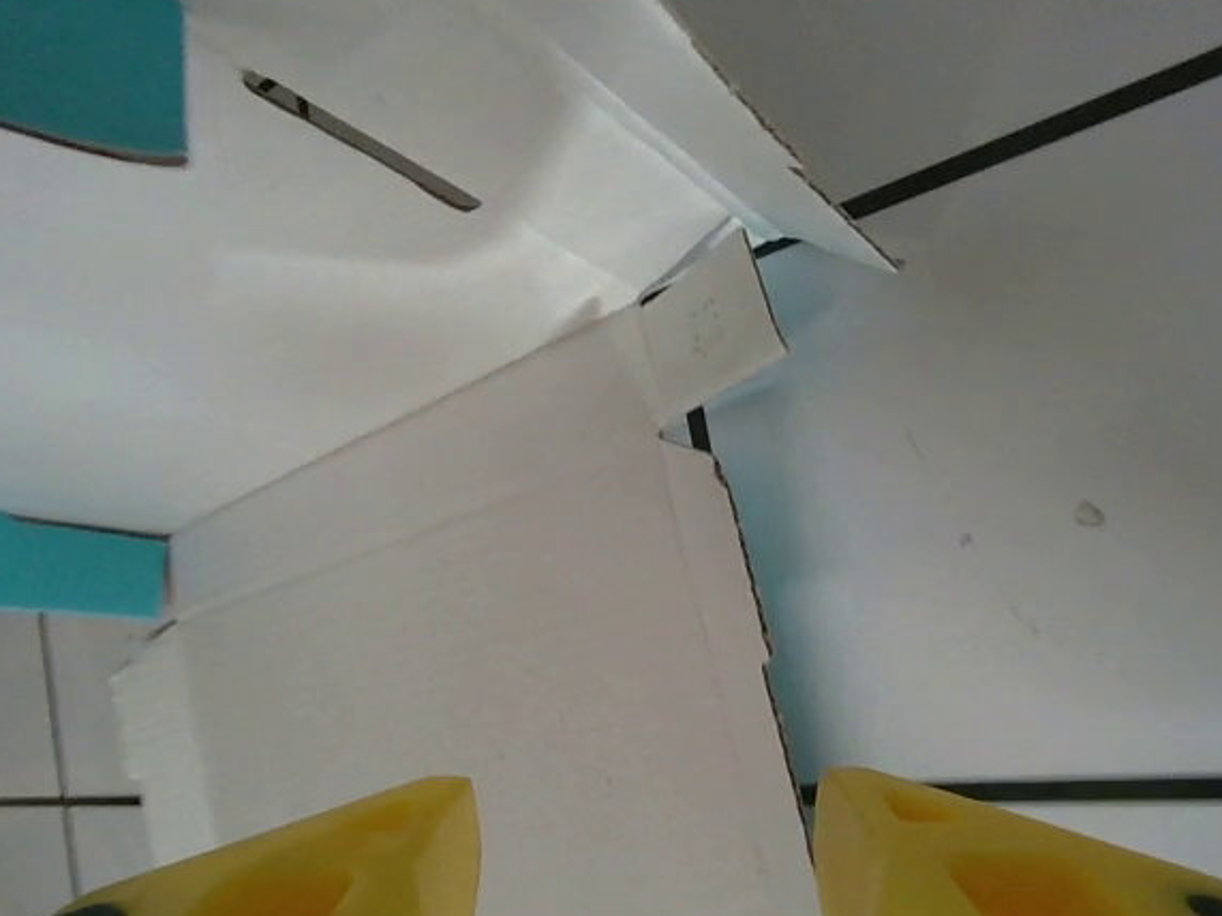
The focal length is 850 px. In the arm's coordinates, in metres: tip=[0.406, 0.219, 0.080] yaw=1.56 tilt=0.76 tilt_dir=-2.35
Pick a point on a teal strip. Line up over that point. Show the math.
Teal strip: pixel (5, 561)
Going straight down, the gripper lands at: (856, 713)
Error right in the picture ≈ -0.222 m
Error up in the picture ≈ 0.029 m
Picture right, in the arm's axes = (cos(yaw), sin(yaw)) = (cos(1.56), sin(1.56)) = (0.011, 1.000)
Picture up, in the arm's axes = (-sin(yaw), cos(yaw)) = (-1.000, 0.011)
Move = error right · picture right + error up · picture up = -0.222 · (0.011, 1.000) + 0.029 · (-1.000, 0.011) = (-0.031, -0.222) m
Goal = tip + move = (0.406, 0.219) + (-0.031, -0.222) = (0.375, -0.003) m
Length of the move = √((-0.031)² + (-0.222)²) = 0.224 m
Lined up before moving (within 0.02 m)? 0.224 ≥ 0.02, so no
